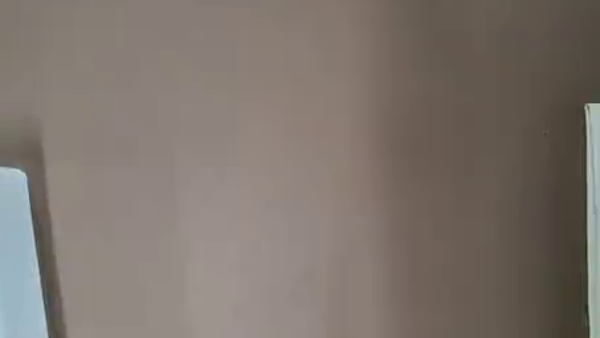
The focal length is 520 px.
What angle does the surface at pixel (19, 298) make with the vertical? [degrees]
6 degrees

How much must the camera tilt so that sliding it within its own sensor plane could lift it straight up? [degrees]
87 degrees

